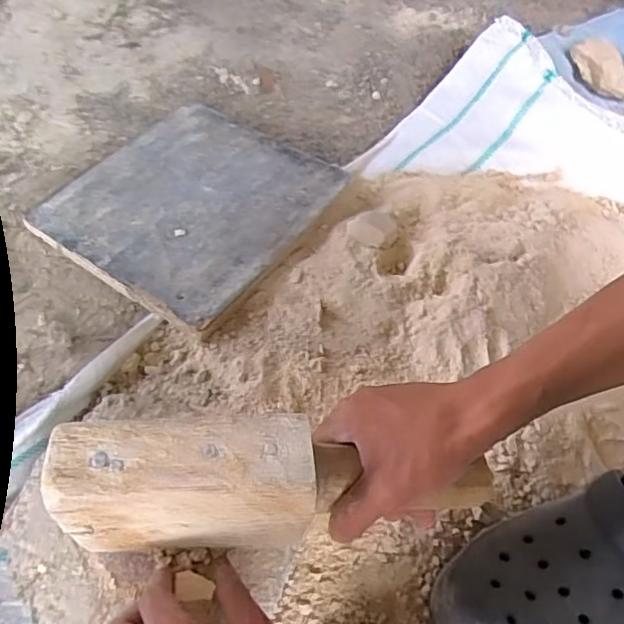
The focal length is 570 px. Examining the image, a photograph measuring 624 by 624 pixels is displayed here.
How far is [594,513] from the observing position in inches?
15.65

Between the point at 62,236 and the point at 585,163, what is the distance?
0.58 metres

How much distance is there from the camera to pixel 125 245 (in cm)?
55.0

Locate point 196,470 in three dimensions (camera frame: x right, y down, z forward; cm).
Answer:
(-6.0, 8.3, 30.0)

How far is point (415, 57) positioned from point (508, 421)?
596 millimetres

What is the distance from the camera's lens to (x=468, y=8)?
0.83m

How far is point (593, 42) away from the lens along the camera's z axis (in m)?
0.78

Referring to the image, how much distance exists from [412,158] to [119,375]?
39.6cm

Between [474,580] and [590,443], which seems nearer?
[474,580]

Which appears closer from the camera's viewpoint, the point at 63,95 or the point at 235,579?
the point at 235,579

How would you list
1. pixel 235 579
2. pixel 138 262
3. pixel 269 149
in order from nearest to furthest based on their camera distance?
pixel 235 579
pixel 138 262
pixel 269 149

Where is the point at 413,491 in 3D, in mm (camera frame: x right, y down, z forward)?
(56, 100, 318)

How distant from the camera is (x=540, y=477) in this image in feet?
1.52

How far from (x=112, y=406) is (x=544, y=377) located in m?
0.31

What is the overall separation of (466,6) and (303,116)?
1.108 ft

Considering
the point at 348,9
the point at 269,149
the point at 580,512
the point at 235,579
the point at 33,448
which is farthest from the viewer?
the point at 348,9

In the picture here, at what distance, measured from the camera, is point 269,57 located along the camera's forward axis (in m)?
0.74

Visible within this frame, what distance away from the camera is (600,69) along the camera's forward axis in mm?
747

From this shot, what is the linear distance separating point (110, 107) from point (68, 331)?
294 mm

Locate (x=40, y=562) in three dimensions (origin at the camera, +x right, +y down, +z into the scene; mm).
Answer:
(-177, 163, 374)

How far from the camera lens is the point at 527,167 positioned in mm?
672

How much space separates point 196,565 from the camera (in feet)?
1.24
